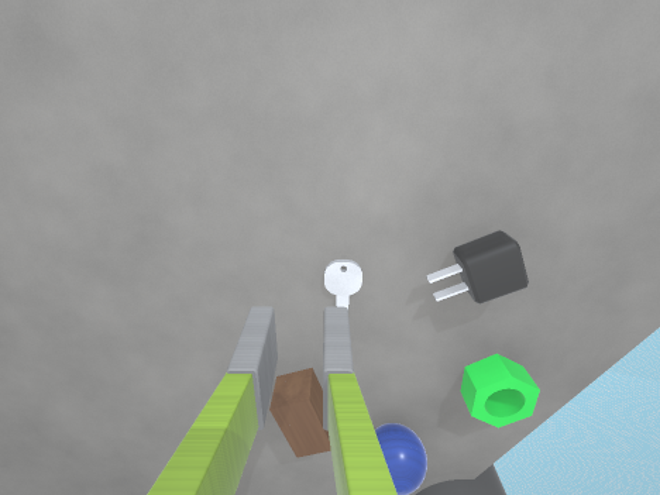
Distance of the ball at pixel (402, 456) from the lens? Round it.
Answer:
21 centimeters.
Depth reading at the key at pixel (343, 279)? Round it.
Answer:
19 centimeters.
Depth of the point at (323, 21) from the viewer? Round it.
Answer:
14 centimeters.
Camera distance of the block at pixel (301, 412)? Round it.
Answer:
20 centimeters.
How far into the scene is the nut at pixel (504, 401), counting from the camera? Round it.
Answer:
22 centimeters.
